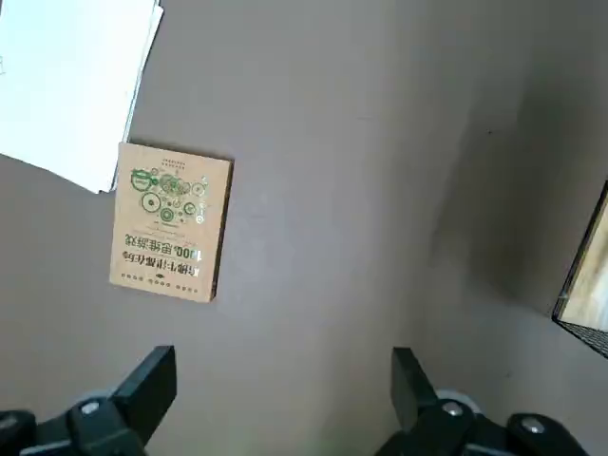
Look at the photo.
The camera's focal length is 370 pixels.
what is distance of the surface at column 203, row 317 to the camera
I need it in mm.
Its depth is about 617mm.
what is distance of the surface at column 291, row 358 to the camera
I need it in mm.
Its depth is about 622mm.
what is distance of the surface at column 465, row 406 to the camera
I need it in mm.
Its depth is about 97mm.
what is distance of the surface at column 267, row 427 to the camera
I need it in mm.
Its depth is about 650mm.
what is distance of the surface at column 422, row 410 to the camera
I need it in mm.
Its depth is about 105mm.
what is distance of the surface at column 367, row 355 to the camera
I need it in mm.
Its depth is about 612mm.
